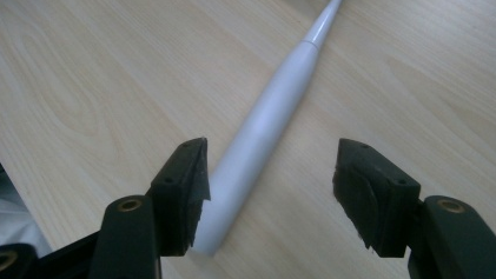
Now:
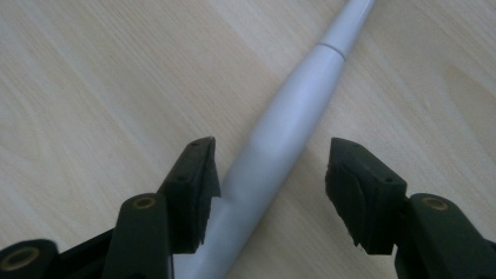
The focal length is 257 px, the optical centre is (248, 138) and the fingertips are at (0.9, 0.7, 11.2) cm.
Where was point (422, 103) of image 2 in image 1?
[376, 80]
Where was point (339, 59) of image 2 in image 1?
[315, 51]
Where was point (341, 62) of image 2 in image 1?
[316, 53]
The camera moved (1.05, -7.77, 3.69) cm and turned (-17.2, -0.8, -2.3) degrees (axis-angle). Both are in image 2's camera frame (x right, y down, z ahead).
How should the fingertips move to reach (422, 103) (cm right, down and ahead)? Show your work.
Match in image 1: (376, 80)
Lens distortion: small
With the camera's turn undone = (376, 80) rotated by (17.2, 0.8, 2.3) degrees = (401, -4)
Shift in y = -4 − 103 = -107 px
Pixels from centre = -4 − 138 = -142 px
Depth = (focal length × move down − pixels from centre × move ahead) ÷ shift = (257 × (-7.77) − (-142) × 3.69) ÷ (-107) = (-1996.89 − (-523.98)) ÷ (-107) = -1472.91 ÷ (-107) = 13.8 cm
Right of the camera ≈ 9.5 cm
Down from the camera ≈ -1.9 cm
Offset = (right, down, depth) − fingertips = (9.5, -1.9, 13.8) − (0.9, 0.7, 11.2) = (8.6, -2.6, 2.6) cm
Would the fingertips close on that exact spot? no
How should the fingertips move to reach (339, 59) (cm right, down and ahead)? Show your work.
Match in image 1: (315, 51)
Lens distortion: small
With the camera's turn undone = (315, 51) rotated by (17.2, 0.8, 2.3) degrees = (336, -45)
Shift in y = -45 − 59 = -104 px
Pixels from centre = -45 − 138 = -183 px
Depth = (focal length × move down − pixels from centre × move ahead) ÷ shift = (257 × (-7.77) − (-183) × 3.69) ÷ (-104) = (-1996.89 − (-675.27)) ÷ (-104) = -1321.62 ÷ (-104) = 12.7 cm
Right of the camera = (x − centre x) × depth ÷ focal length = (339 − 248) × 12.7 ÷ 257 = 4.5 cm
Down from the camera = (y − centre y) × depth ÷ focal length = (59 − 138) × 12.7 ÷ 257 = -3.9 cm
Offset = (right, down, depth) − fingertips = (4.5, -3.9, 12.7) − (0.9, 0.7, 11.2) = (3.6, -4.6, 1.5) cm
Would the fingertips close on that exact spot? no
